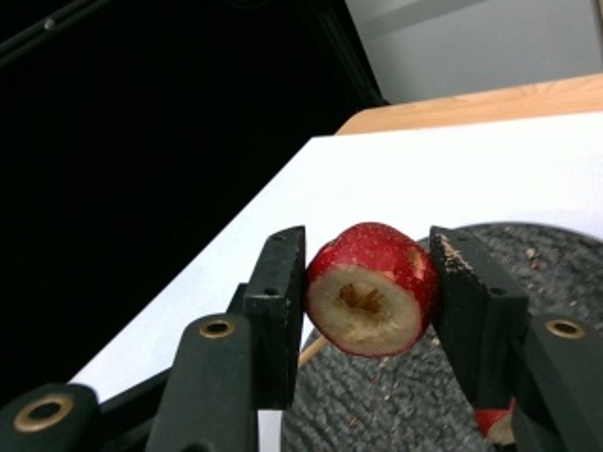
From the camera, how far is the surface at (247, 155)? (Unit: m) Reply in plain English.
Relative to the camera, the surface at (247, 155) sits at a depth of 1.188 m.

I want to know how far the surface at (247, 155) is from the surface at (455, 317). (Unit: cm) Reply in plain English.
The segment joining the surface at (247, 155) and the surface at (455, 317) has a length of 114.1 cm.

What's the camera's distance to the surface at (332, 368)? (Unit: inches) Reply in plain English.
The range from the camera to the surface at (332, 368) is 10.1 in.

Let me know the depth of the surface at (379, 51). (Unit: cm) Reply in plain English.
The distance from the camera to the surface at (379, 51) is 135.1 cm.

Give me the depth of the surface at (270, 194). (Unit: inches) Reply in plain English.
From the viewpoint of this photo, the surface at (270, 194) is 21.7 in away.

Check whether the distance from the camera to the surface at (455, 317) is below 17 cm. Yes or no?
Yes

